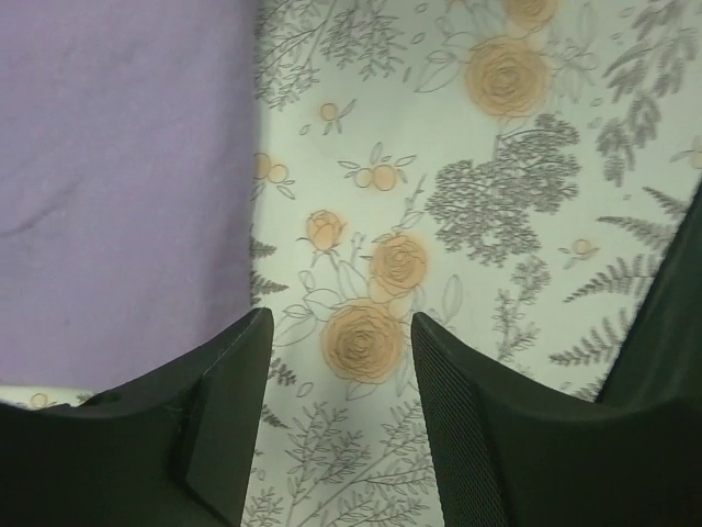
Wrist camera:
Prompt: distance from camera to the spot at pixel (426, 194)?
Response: 20.9 cm

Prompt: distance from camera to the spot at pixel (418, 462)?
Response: 20.7 cm

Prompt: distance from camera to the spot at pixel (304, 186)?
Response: 20.9 cm

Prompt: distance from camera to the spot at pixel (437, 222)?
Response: 20.9 cm

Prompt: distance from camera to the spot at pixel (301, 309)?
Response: 20.8 cm

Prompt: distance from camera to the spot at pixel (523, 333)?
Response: 20.8 cm

